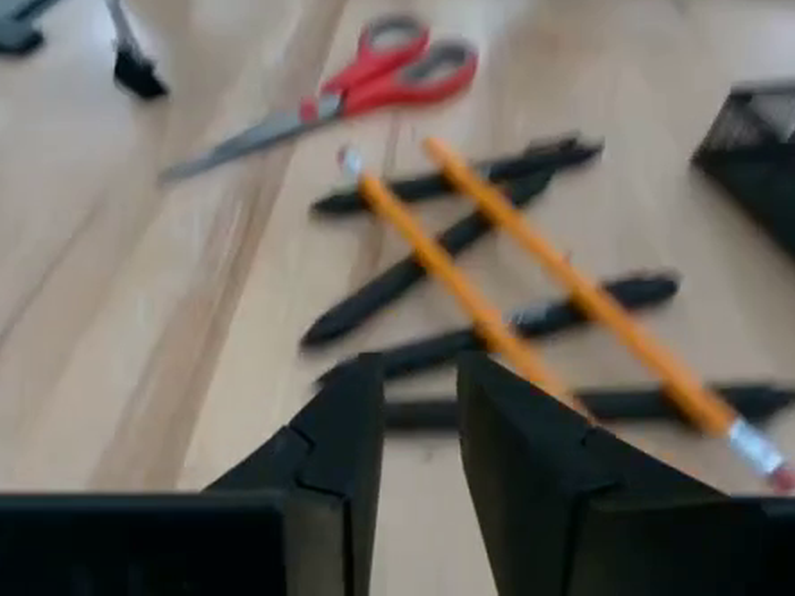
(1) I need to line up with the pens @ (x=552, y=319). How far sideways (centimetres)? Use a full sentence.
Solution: Relative to the jaws, the side-to-side position of the pens @ (x=552, y=319) is 5.5 cm right.
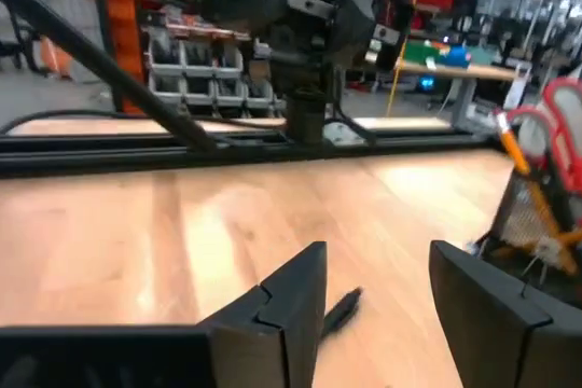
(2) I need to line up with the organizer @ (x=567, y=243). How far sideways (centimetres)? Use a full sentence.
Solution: Relative to the jaws, the side-to-side position of the organizer @ (x=567, y=243) is 16.3 cm right.
